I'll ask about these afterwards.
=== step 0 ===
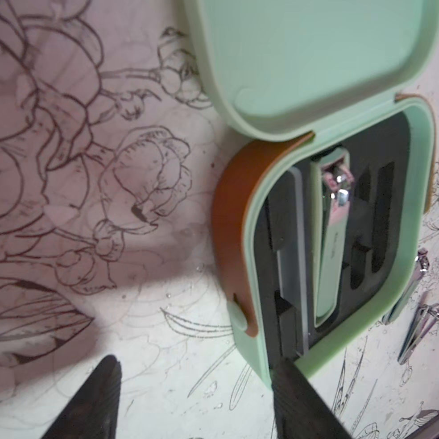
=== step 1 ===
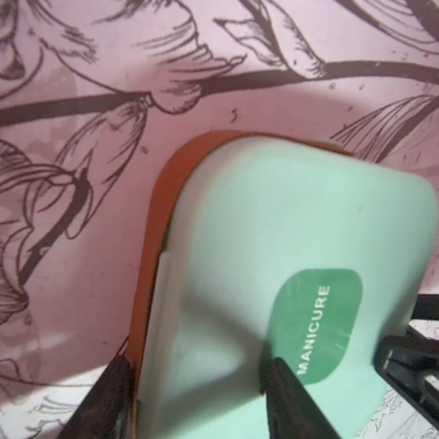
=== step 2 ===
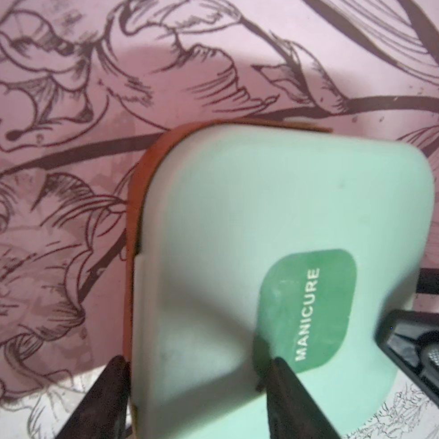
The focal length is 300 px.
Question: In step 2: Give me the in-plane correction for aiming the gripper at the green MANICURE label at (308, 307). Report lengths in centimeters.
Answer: Jog 3.4 cm right and 1.8 cm up.

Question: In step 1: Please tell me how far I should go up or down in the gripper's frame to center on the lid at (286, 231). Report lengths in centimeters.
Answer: I'd say 4.5 cm up.

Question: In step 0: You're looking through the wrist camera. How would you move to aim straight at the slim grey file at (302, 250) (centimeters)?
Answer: Adjust 4.0 cm right and 2.1 cm up.

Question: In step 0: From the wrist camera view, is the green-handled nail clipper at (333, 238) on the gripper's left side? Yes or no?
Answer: No.

